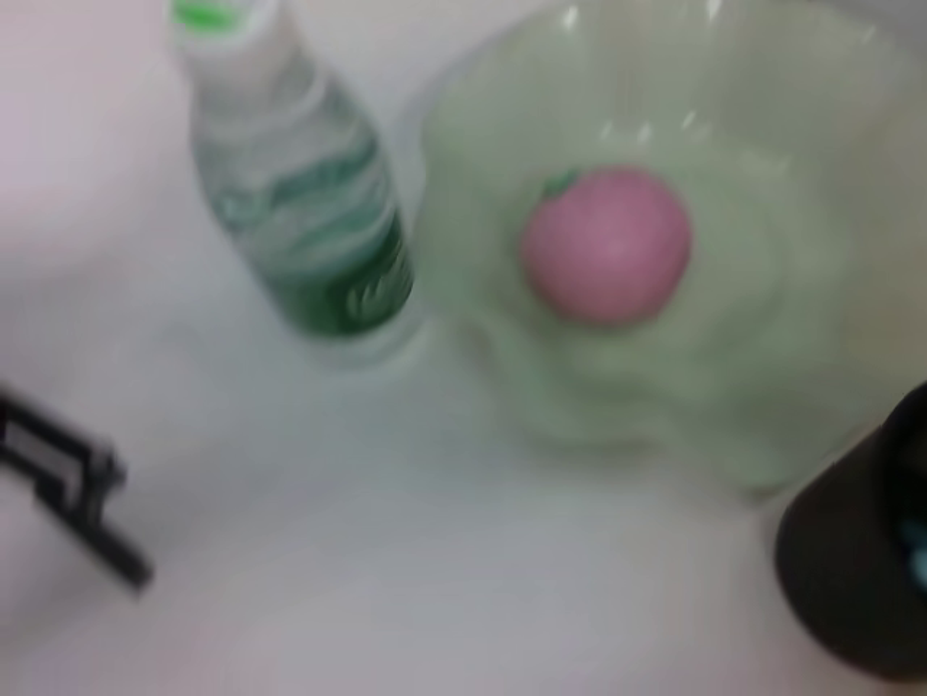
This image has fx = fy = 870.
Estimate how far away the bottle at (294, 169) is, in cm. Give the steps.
Actual span ≈ 5.6 cm
Edges: (204, 196), (381, 145)
Span in pixels = √((381 - 204)² + (196 - 145)²) = 184 px
Depth = focal length · actual span / span in pixels = 870 · 5.6 / 184 = 26.5 cm
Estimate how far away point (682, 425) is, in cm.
31.2
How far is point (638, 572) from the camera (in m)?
0.33
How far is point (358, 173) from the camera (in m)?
0.26
